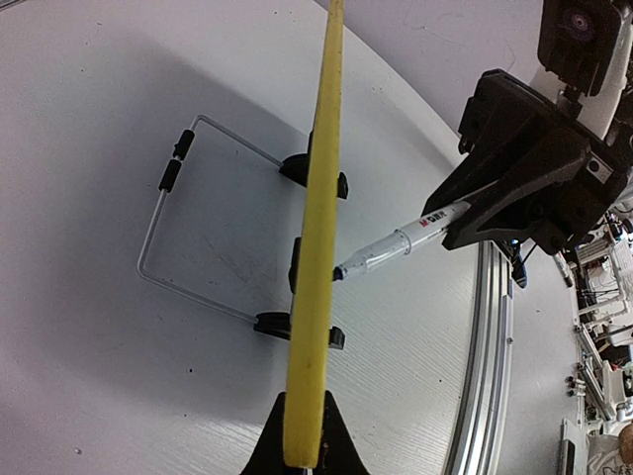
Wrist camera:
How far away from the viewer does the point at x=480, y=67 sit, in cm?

59.2 centimetres

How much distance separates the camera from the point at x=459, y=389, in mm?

352 millimetres

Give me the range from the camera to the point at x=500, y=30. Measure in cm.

52.1 centimetres

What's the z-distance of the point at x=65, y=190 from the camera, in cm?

20.5 centimetres

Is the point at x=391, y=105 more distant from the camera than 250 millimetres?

yep

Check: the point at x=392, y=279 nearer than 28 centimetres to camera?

nope

